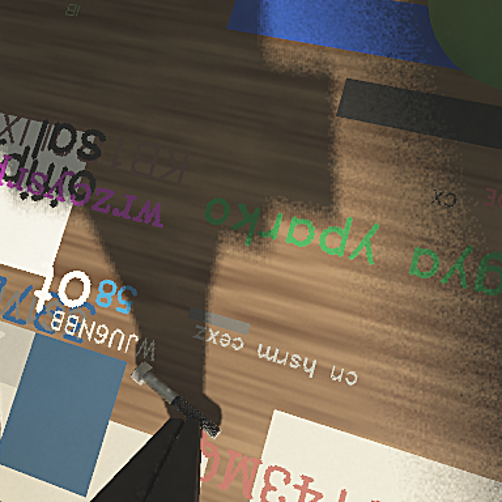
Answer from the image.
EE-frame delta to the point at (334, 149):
right by 0.035 m, then up by 0.066 m, then forward by 0.026 m
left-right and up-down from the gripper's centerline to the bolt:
left by 0.004 m, then up by 0.008 m
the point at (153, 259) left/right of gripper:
left
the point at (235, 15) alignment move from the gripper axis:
right by 0.008 m, then up by 0.101 m
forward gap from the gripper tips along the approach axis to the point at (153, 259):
0.021 m
